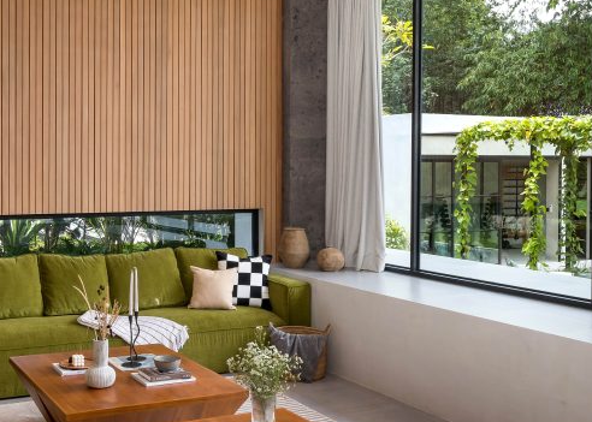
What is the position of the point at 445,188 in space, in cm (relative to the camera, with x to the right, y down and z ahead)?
(103, -15, 608)

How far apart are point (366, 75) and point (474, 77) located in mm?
932

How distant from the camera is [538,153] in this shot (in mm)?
5318

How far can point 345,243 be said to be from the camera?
673cm

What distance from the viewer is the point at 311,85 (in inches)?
273

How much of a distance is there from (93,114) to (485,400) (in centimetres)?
336

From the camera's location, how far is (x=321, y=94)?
6976 mm

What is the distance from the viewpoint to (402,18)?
6440mm

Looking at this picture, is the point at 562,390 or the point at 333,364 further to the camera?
the point at 333,364

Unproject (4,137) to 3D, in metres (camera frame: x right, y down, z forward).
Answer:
(-2.01, -0.51, 5.83)

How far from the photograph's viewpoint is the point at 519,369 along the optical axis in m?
4.44

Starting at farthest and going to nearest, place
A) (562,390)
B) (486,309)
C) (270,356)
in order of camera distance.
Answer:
1. (486,309)
2. (562,390)
3. (270,356)

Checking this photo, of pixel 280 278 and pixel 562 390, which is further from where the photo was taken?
pixel 280 278

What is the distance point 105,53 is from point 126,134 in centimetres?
60

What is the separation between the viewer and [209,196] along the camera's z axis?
669 centimetres

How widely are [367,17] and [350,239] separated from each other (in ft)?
5.46

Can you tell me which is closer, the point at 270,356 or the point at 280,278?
the point at 270,356

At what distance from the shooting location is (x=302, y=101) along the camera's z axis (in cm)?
691

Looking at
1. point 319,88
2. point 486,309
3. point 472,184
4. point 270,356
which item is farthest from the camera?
point 319,88

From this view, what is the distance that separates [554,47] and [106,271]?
126 inches

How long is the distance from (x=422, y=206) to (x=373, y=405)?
1691 millimetres

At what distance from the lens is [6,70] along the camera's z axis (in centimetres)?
583

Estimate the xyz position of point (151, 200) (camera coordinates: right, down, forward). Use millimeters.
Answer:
(-1087, -81, 6419)
